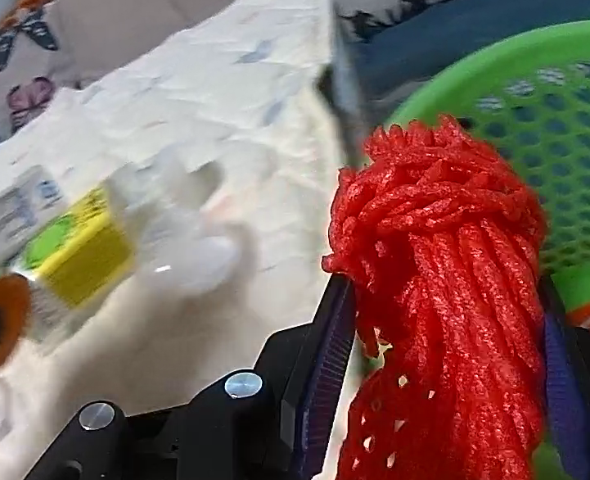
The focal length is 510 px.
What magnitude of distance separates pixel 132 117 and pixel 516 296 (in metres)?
0.458

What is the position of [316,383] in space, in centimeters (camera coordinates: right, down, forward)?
(0.3, 2.6, 8.8)

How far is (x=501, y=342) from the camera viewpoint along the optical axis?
9.3 cm

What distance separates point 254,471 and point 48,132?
2.099 feet

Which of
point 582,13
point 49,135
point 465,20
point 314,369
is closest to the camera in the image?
point 314,369

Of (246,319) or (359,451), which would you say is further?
(246,319)

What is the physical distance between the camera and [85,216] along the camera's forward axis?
0.944ft

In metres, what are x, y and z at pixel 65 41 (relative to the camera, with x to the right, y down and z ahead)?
(-0.669, -0.496, 1.218)

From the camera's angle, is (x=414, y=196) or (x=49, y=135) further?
(x=49, y=135)

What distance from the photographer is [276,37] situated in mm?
447

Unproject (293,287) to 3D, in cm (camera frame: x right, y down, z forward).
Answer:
(-0.1, 2.2, 23.7)

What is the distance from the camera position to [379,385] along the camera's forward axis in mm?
108

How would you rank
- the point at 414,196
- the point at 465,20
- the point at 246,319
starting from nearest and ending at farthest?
the point at 414,196
the point at 246,319
the point at 465,20

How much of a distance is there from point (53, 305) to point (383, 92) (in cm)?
74.9

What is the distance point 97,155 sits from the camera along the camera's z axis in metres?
0.461

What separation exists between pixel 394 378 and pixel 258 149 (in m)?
0.241

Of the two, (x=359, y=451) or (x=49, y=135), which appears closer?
(x=359, y=451)

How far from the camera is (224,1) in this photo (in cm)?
109.0

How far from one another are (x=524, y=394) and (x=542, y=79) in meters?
0.246

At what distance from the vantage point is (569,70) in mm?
263

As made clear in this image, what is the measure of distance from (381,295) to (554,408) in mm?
47

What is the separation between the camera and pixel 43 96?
1.251 m

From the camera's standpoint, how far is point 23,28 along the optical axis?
1.178m
